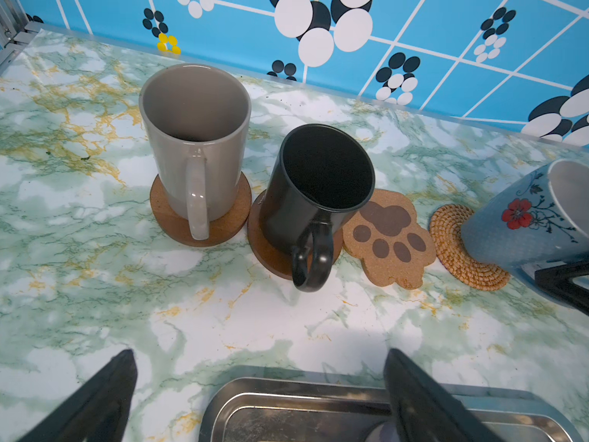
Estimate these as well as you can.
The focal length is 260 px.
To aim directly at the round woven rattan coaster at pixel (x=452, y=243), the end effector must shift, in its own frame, down.
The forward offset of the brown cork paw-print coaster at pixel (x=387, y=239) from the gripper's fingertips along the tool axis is 198 mm.
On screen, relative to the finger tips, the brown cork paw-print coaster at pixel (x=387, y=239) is higher.
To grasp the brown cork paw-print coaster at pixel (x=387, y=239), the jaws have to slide right.
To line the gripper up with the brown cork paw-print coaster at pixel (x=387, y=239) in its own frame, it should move 155 mm right and 75 mm down.
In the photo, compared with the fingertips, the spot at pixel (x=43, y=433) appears lower.
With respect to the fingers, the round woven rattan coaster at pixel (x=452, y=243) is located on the right.
